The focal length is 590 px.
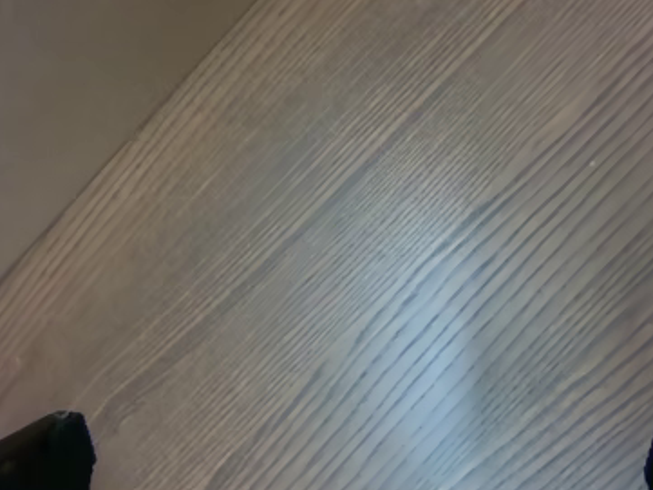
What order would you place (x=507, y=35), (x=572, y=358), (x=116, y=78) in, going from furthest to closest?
1. (x=116, y=78)
2. (x=507, y=35)
3. (x=572, y=358)

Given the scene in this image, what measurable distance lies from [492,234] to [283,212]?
0.528ft

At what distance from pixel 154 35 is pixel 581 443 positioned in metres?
0.424

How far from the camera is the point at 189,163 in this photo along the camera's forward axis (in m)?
0.492

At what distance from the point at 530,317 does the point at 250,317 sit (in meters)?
0.208

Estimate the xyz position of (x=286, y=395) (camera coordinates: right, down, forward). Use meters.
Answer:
(-0.029, 0.112, 0.443)

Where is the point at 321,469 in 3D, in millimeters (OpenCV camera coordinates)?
(-3, 162, 429)

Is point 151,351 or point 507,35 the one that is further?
point 151,351

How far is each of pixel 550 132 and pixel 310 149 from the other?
18.0cm

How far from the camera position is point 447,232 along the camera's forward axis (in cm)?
42.1

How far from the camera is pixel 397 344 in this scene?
1.386 ft

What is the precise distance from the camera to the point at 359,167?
44.8 cm

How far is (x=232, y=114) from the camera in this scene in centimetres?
48.6

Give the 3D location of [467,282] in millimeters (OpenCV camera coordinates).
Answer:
(101, 27, 412)

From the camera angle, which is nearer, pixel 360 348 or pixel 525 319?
pixel 525 319

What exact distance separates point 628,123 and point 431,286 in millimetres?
177

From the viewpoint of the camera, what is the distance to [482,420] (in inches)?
15.68

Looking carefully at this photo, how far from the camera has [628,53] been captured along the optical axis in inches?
15.61

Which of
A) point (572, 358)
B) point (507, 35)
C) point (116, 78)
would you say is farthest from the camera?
point (116, 78)

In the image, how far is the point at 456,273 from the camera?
415 mm

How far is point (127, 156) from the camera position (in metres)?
0.512

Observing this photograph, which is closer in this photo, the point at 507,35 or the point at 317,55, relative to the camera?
the point at 507,35

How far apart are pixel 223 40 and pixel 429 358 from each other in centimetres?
31.1
